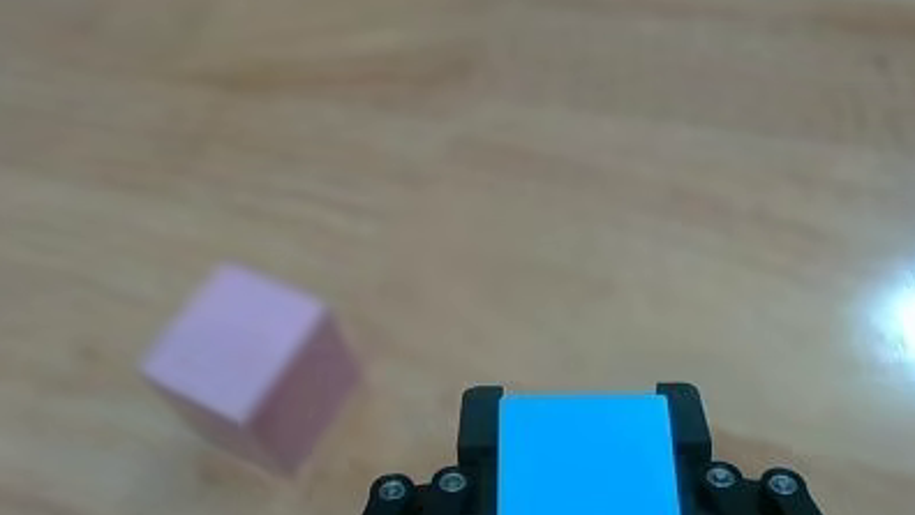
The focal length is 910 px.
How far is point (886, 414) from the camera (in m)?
0.193
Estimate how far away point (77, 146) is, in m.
0.285
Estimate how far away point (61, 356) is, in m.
0.231
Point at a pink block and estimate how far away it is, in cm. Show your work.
Position in the image: (253, 361)
Opposite edges: (180, 313), (332, 414)
Size in pixels = √((332 - 180)² + (414 - 313)²) = 182 px
Physical size ≈ 4.0 cm
Distance = focal length × physical size / size in pixels = 910 × 4.0 / 182 = 20.0 cm
